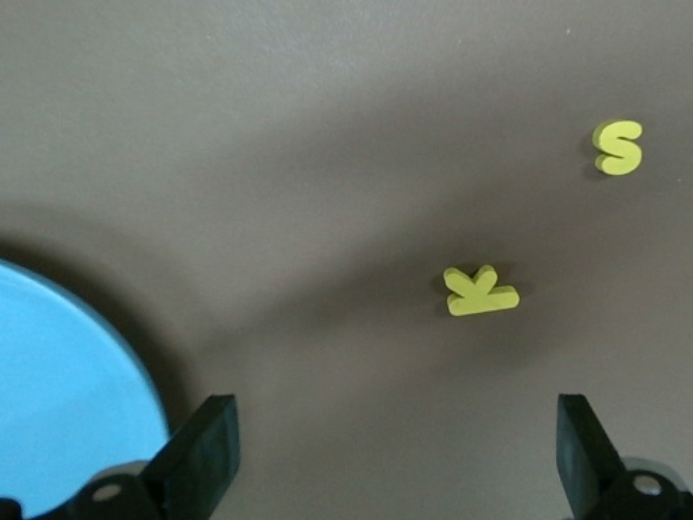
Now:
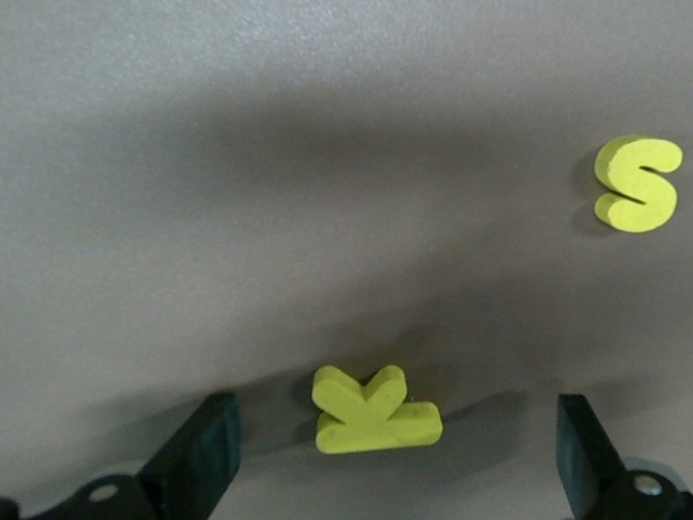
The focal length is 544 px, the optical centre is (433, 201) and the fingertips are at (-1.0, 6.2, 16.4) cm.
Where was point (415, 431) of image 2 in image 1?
[504, 300]
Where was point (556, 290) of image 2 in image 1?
[577, 213]
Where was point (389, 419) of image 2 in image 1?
[488, 294]
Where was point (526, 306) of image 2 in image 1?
[559, 225]
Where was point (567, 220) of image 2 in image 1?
[580, 172]
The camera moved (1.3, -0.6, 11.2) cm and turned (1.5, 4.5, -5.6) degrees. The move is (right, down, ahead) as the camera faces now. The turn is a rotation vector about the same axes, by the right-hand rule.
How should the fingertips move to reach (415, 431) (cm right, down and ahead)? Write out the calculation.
Match in image 1: (504, 300)
Lens distortion: small
With the camera's turn undone = (504, 300) rotated by (-1.5, -4.5, 5.6) degrees = (451, 318)
Parallax in y = 318 − 431 = -113 px
Pixels from centre = 318 − 201 = 117 px
Depth = (focal length × move down − pixels from centre × move ahead) ÷ parallax = (544 × (-0.6) − 117 × 11.2) ÷ (-113) = (-326.4 − 1310.4) ÷ (-113) = -1636.8 ÷ (-113) = 14.5 cm
Right of the camera = (x − centre x) × depth ÷ focal length = (415 − 433) × 14.5 ÷ 544 = -0.5 cm
Down from the camera = (y − centre y) × depth ÷ focal length = (431 − 201) × 14.5 ÷ 544 = 6.1 cm
From the fingertips = (right, down, depth) − fingertips = (-0.5, 6.1, 14.5) − (-1.0, 6.2, 16.4) = (0.5, -0.1, -1.9) cm
Between the fingers? yes
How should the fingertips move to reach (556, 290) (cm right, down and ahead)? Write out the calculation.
Match in image 1: (577, 213)
Lens distortion: small
With the camera's turn undone = (577, 213) rotated by (-1.5, -4.5, 5.6) degrees = (530, 239)
Parallax in y = 239 − 290 = -51 px
Pixels from centre = 239 − 201 = 38 px
Depth = (focal length × move down − pixels from centre × move ahead) ÷ parallax = (544 × (-0.6) − 38 × 11.2) ÷ (-51) = (-326.4 − 425.6) ÷ (-51) = -752 ÷ (-51) = 14.7 cm
Right of the camera = (x − centre x) × depth ÷ focal length = (556 − 433) × 14.7 ÷ 544 = 3.3 cm
Down from the camera = (y − centre y) × depth ÷ focal length = (290 − 201) × 14.7 ÷ 544 = 2.4 cm
From the fingertips = (right, down, depth) − fingertips = (3.3, 2.4, 14.7) − (-1.0, 6.2, 16.4) = (4.3, -3.8, -1.7) cm
Between the fingers? no
